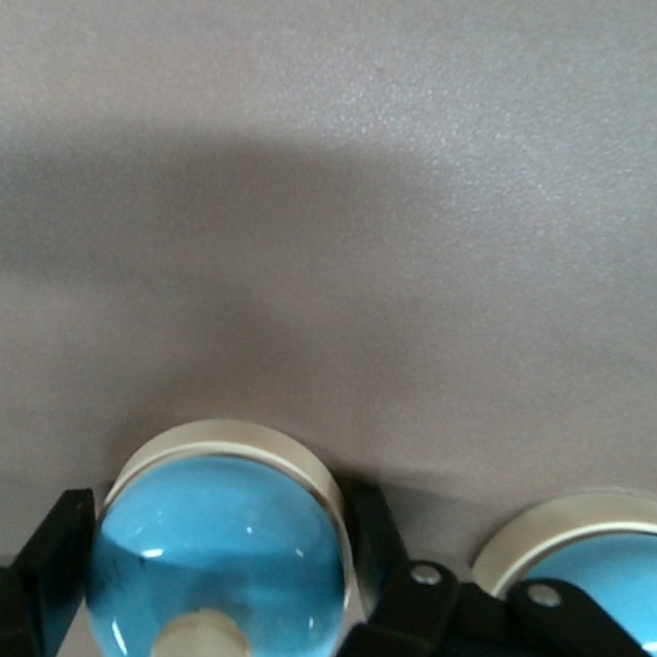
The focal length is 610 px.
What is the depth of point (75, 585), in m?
0.140
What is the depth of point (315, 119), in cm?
13.3
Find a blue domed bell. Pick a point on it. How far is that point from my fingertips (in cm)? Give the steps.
Where the fingertips would meet: at (222, 512), depth ≈ 16.4 cm
Blue domed bell: at (218, 565), depth ≈ 11.7 cm
Forward = object depth − fingertip depth = 11.7 − 16.4 = -4.7 cm
Right of the fingertips ≈ 0.2 cm
Down from the fingertips ≈ -0.7 cm
Distance = √(forward² + right² + down²) = √((-4.7)² + 0.2² + (-0.7)²) = 4.8 cm
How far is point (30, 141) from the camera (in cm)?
14.1
